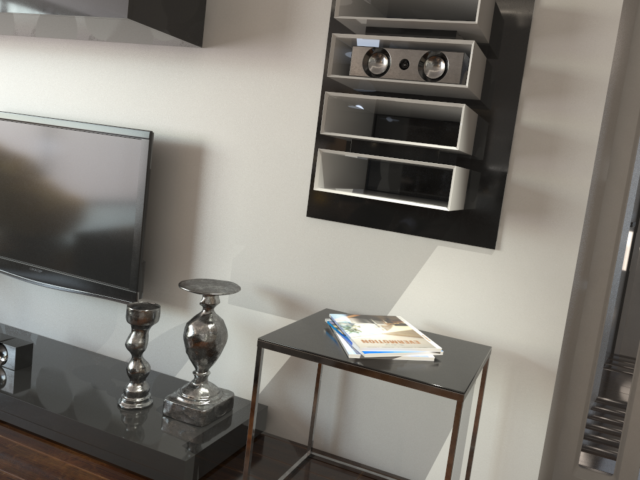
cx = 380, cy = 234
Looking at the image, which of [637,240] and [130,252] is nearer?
[637,240]

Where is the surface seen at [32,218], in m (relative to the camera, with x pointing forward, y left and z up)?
(2.34, 1.48, 0.07)

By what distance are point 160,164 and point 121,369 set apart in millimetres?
875

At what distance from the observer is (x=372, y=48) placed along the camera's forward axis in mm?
1709

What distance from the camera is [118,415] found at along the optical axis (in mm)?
1925

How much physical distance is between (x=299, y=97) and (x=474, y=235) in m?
0.82

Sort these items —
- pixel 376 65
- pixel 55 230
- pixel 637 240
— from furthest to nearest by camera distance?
pixel 55 230 > pixel 637 240 > pixel 376 65

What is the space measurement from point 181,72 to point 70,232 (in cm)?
81

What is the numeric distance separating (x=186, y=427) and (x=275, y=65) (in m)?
1.34

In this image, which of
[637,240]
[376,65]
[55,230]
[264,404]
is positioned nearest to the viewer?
[376,65]

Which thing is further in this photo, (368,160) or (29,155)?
(29,155)

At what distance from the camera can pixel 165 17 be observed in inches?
76.8

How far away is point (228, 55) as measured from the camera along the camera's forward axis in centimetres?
212

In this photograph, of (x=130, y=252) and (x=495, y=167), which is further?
(x=130, y=252)

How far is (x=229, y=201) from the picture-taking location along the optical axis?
2.16 m

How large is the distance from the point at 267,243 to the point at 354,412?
714 mm

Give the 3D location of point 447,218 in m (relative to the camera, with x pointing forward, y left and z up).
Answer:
(1.85, -0.23, 0.05)

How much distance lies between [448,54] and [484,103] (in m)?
0.24

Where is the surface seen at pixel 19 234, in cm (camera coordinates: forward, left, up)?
(237, 156, 0)

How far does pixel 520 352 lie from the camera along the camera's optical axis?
1812 millimetres

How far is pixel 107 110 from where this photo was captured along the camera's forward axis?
2.34 metres

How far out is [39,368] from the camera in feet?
7.25

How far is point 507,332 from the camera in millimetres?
1822
